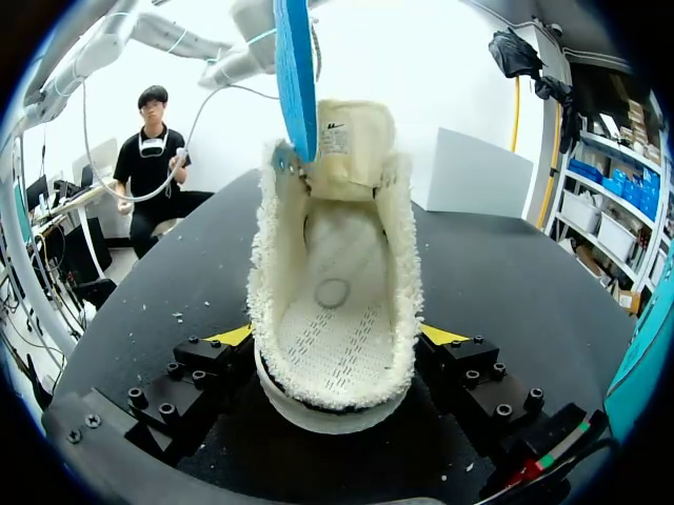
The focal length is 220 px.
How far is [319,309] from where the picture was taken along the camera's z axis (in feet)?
0.434

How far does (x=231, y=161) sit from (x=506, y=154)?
1676 mm

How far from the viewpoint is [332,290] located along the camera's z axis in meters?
0.147

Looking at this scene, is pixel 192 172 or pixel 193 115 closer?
pixel 193 115

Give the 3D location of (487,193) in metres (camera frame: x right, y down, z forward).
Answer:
(0.285, -0.106, 0.342)

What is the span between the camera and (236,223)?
26.2 centimetres

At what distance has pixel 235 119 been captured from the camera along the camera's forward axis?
129.1 cm

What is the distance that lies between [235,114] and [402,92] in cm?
121.7

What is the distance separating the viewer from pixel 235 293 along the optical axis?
6.00 inches

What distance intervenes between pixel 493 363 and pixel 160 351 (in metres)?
0.173

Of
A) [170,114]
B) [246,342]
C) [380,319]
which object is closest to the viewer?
[246,342]

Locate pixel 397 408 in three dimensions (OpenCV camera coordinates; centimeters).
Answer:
(3.0, 7.8, 8.5)

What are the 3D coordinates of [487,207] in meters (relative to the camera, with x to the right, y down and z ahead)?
(0.296, -0.082, 0.360)

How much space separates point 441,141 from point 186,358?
1.229ft

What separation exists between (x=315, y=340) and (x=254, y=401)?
4.7 cm

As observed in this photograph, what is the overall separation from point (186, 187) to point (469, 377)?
203.2 cm

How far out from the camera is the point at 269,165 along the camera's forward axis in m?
0.109

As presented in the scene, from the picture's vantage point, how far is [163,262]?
6.90 inches

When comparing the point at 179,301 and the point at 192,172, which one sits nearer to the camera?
the point at 179,301

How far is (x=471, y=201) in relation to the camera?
1.142ft

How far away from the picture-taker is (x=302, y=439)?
0.070 m

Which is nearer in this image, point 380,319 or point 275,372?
point 275,372

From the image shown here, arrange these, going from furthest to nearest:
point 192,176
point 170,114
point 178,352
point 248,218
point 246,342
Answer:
point 192,176 → point 170,114 → point 248,218 → point 246,342 → point 178,352
